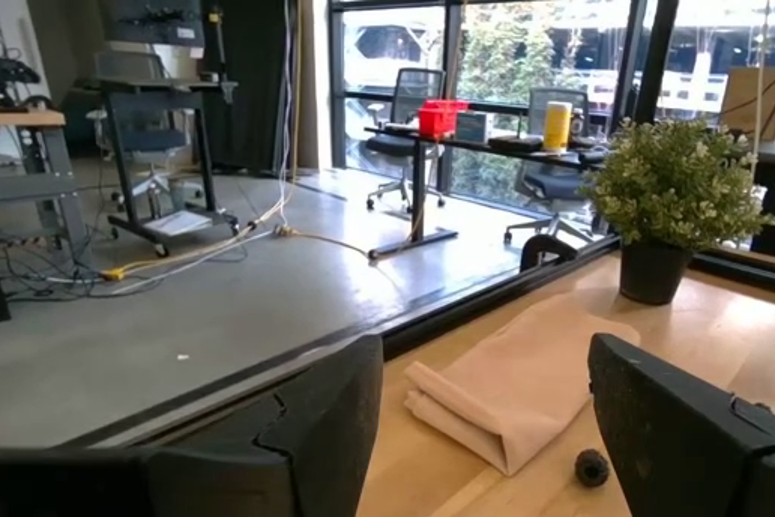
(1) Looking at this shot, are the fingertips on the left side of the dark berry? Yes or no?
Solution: yes
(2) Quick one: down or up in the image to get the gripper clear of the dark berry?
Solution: up
